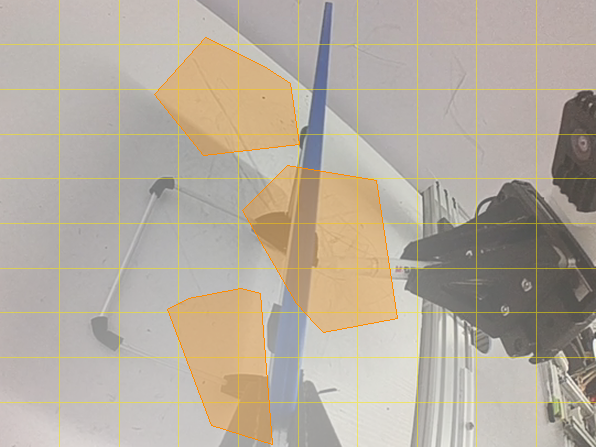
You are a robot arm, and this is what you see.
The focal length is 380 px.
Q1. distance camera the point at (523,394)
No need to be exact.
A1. 55 cm

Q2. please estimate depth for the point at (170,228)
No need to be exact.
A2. 30 cm

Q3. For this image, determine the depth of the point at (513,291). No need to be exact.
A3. 18 cm

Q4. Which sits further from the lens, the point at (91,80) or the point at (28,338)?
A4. the point at (91,80)

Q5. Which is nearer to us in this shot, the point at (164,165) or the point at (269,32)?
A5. the point at (164,165)

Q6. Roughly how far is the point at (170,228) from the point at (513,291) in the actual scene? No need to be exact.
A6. 26 cm

